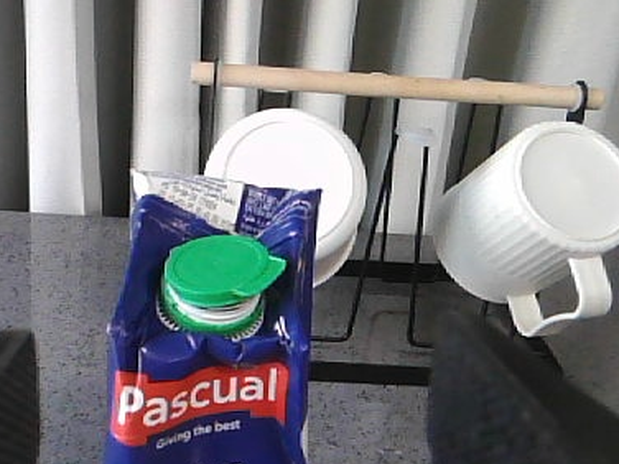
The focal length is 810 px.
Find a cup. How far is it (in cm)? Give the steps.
Position in the image: (552, 201)
Edge pixels: (490, 158), (610, 305)
Apparent span = sqrt((610 - 490)^2 + (305 - 158)^2) = 190 px
Physical span: about 9.6 cm
Distance = focal length * physical span / apparent span = 810 * 9.6 / 190 = 40.9 cm
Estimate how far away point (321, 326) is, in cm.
53.2
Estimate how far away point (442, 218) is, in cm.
49.2
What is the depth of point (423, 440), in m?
0.45
